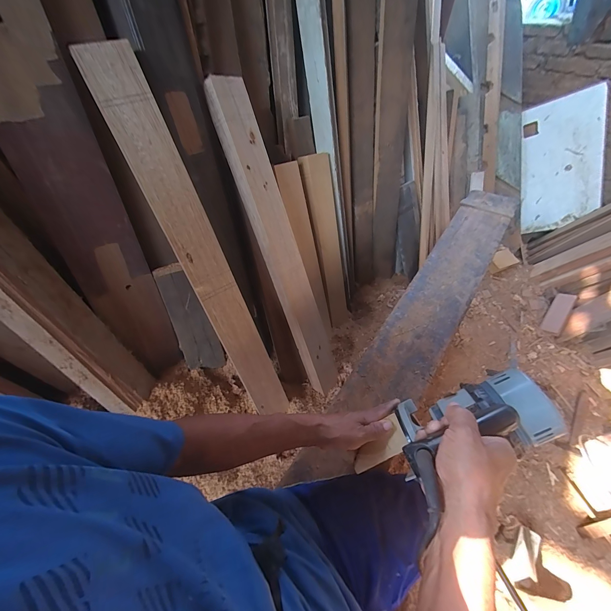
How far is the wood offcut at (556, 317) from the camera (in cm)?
141.0
